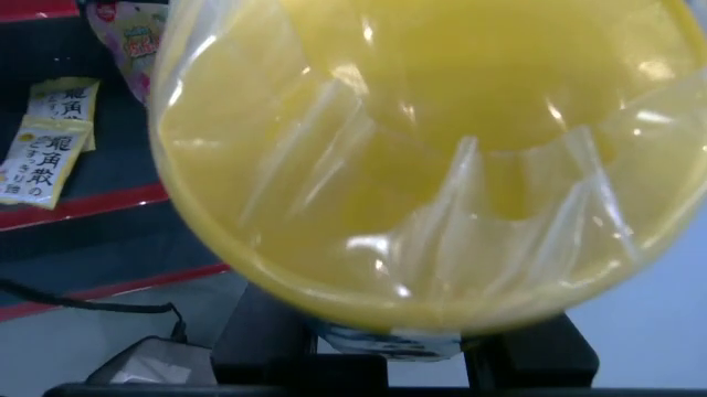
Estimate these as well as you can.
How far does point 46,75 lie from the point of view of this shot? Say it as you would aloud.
Seventy-six centimetres.

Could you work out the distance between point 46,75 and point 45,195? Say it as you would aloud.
Twenty-nine centimetres.

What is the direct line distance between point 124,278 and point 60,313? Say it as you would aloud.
Twenty-three centimetres.

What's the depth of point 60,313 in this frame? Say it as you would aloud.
One hundred four centimetres.

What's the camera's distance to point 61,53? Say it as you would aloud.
Seventy-three centimetres.

